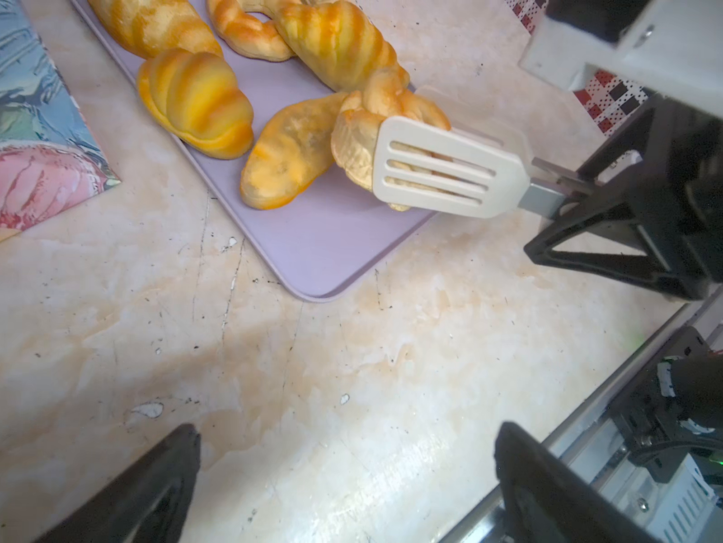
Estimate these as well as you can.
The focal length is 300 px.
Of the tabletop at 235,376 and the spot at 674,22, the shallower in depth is the spot at 674,22.
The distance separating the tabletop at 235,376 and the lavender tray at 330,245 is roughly 0.121 meters.
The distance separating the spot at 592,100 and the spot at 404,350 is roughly 0.609 meters.
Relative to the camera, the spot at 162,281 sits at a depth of 0.208 meters.
